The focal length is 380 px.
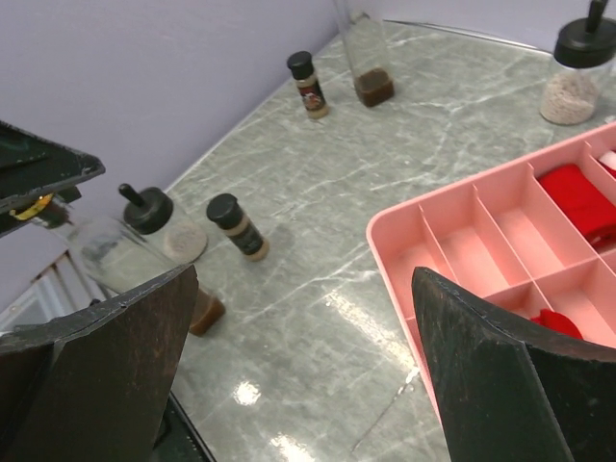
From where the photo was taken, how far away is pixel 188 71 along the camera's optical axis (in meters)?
0.64

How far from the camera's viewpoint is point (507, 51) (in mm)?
596

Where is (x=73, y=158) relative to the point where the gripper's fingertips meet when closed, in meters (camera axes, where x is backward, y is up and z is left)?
(-0.130, 0.071, 0.175)

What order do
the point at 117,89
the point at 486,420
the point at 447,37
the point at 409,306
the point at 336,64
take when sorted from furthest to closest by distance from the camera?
the point at 336,64
the point at 447,37
the point at 117,89
the point at 409,306
the point at 486,420

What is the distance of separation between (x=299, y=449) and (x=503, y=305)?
0.25m

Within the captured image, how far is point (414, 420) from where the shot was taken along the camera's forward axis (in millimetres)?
363

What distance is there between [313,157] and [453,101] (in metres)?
0.23

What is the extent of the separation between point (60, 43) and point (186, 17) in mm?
188

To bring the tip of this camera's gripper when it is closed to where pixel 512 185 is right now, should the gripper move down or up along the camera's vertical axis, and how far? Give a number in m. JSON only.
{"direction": "up", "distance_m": 0.066}

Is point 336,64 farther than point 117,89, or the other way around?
point 336,64

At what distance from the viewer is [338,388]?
0.40m

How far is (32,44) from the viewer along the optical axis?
48.3 centimetres

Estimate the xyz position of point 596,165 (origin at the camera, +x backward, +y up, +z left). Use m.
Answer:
(-0.377, 0.065, -0.283)

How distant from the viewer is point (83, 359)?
0.08 meters

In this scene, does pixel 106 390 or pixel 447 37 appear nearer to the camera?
pixel 106 390

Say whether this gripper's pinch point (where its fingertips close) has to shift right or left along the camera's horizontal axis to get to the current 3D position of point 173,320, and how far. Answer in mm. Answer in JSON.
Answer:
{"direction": "left", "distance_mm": 43}

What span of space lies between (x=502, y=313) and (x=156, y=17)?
649mm

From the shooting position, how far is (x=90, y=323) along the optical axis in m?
0.09

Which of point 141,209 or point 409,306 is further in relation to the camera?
point 141,209

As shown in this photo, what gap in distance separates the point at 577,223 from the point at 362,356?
25.2 centimetres

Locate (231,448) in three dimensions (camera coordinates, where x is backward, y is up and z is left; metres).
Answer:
(-0.400, -0.234, 0.090)

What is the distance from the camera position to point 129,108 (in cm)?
60.1

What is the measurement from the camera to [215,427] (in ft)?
1.37

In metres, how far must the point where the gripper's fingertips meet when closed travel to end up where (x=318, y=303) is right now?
0.32

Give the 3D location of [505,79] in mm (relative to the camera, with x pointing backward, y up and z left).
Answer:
(-565, 226, -287)

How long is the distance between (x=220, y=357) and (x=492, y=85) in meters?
0.55

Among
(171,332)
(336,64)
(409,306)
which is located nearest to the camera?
(171,332)
